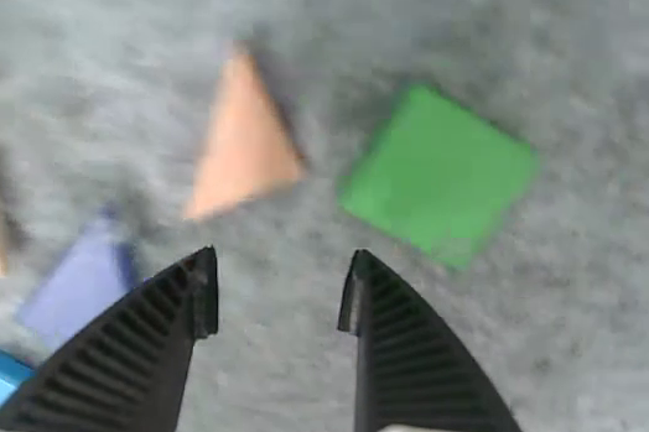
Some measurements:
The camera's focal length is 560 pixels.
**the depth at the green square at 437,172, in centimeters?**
about 13.3 centimeters

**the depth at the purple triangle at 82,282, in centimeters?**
about 15.6 centimeters

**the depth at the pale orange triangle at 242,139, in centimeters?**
about 13.6 centimeters

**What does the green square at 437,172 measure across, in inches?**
about 1.4 inches

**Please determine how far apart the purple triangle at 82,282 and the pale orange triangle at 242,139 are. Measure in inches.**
about 2.5 inches

